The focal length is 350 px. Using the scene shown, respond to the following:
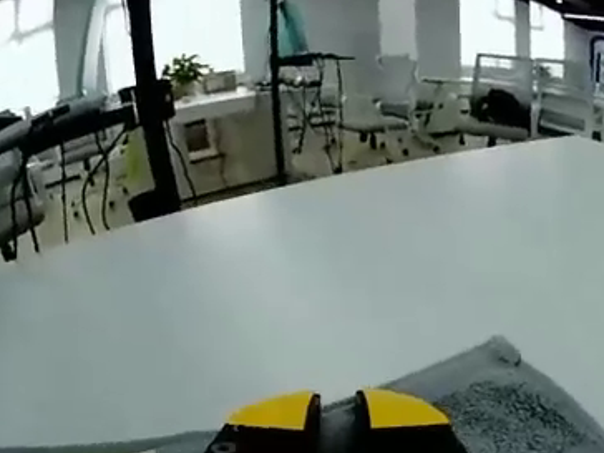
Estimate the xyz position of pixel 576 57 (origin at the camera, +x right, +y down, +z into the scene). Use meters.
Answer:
(5.229, -3.372, 4.692)

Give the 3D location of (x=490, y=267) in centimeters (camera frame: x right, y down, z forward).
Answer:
(11.4, 2.5, 19.1)

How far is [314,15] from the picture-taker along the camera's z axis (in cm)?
394.7

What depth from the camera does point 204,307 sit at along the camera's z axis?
184 mm

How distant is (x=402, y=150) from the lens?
130.18 inches

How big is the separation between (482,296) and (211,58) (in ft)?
14.76

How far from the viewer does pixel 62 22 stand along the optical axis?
3.04 meters

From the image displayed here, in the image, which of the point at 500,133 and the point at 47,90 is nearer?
the point at 500,133

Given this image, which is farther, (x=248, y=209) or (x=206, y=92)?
(x=206, y=92)

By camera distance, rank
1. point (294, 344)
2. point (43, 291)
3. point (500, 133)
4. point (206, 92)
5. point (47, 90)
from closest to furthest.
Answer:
point (294, 344)
point (43, 291)
point (500, 133)
point (206, 92)
point (47, 90)

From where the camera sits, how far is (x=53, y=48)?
3132 mm

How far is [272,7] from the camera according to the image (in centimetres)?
129.7

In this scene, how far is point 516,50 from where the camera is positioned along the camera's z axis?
15.392 ft

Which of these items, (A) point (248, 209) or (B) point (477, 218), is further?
(A) point (248, 209)

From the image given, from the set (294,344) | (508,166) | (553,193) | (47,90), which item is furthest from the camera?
(47,90)

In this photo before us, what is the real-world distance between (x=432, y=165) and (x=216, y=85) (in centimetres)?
253.1

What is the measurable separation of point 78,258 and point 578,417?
13.36 inches

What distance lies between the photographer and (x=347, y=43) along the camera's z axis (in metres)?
4.17

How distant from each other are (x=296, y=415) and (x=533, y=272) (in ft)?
0.56

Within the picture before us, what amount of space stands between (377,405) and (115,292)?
0.18 meters

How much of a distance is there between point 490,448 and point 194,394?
0.382 feet

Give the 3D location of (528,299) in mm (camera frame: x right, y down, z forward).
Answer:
(121, 39, 159)

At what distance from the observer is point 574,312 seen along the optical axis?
14.2 centimetres
